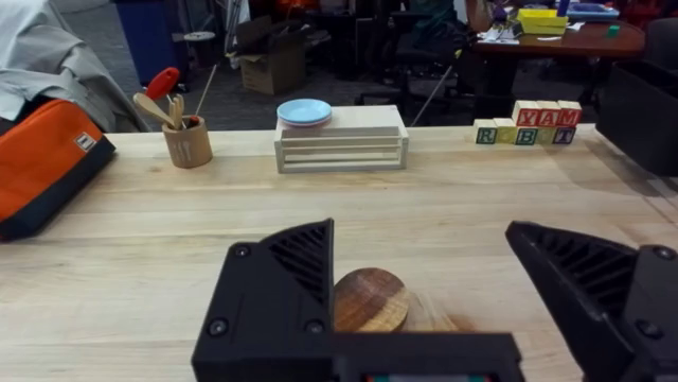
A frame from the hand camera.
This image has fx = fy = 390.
which is deeper the surface at [411, 103] or the surface at [111, 297] The surface at [411, 103]
Estimate depth: the surface at [180, 306]. (Unit: cm) About 36 centimetres
How far from the surface at [528, 287] is the surface at [627, 67], in cm? About 37 centimetres
what's the gap in depth from the surface at [627, 67] to the surface at [353, 94]
(Unit: cm) About 263 centimetres
What is the depth value of the surface at [646, 140], in cm? About 48 centimetres
From the camera, how far is the surface at [528, 287], in cm? About 38 centimetres
Estimate the true distance between the surface at [646, 140] and the surface at [180, 306]. (Unit: cm) About 57 centimetres
